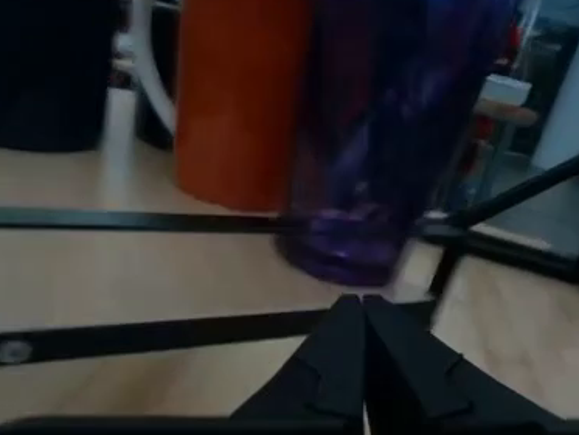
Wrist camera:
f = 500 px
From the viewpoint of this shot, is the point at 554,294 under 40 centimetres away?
no
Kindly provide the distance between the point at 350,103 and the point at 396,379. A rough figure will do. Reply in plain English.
roughly 14 centimetres
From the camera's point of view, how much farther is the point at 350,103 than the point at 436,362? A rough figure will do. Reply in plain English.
Roughly 12 centimetres.
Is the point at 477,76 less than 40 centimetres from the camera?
yes
